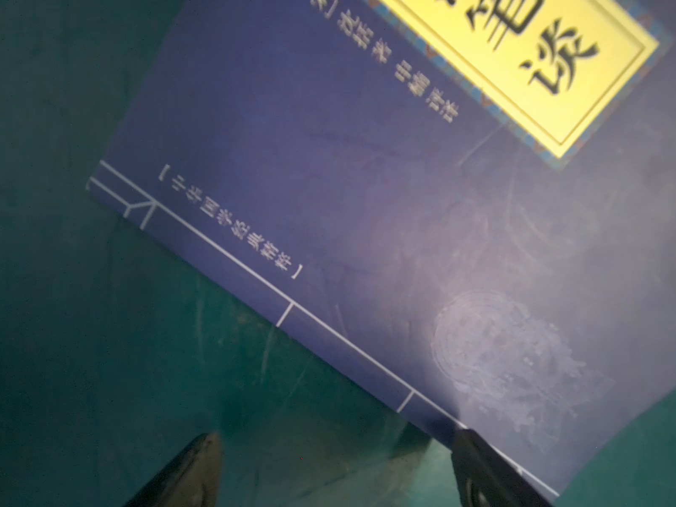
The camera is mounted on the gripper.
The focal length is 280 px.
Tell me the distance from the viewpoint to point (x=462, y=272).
9.1 centimetres
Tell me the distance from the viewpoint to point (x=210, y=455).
8.3 centimetres
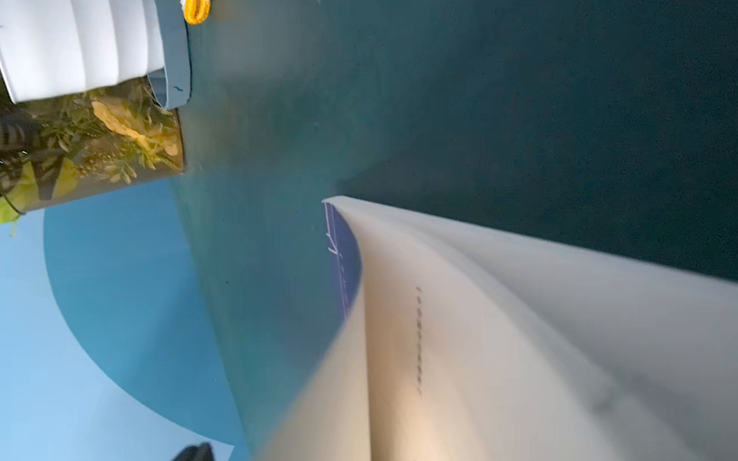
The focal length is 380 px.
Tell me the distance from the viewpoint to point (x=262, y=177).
22.1 centimetres
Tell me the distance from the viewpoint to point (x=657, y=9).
6.4 centimetres
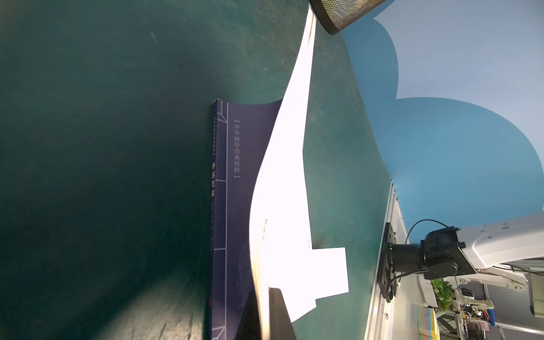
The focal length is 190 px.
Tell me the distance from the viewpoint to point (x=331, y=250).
26.4 centimetres
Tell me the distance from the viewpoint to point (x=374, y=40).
51.9 centimetres
